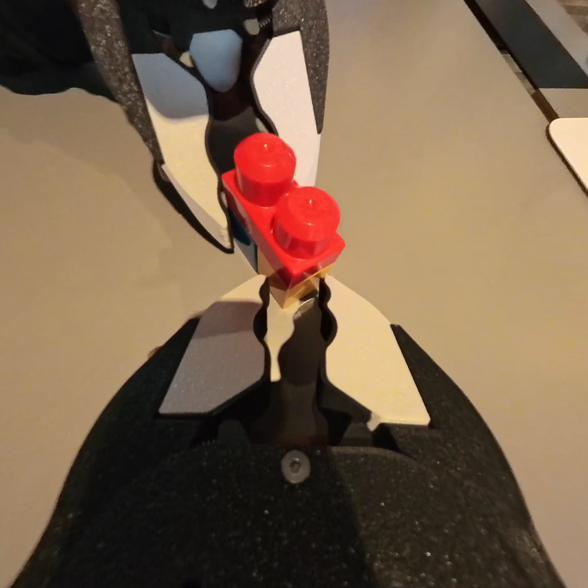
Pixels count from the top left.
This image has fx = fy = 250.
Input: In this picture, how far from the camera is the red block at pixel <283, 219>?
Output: 96 mm
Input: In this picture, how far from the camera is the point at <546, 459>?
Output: 152 mm
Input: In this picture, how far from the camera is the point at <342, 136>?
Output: 222 mm
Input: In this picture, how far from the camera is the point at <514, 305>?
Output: 186 mm
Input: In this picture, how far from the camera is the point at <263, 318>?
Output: 105 mm
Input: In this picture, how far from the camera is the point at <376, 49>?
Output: 273 mm
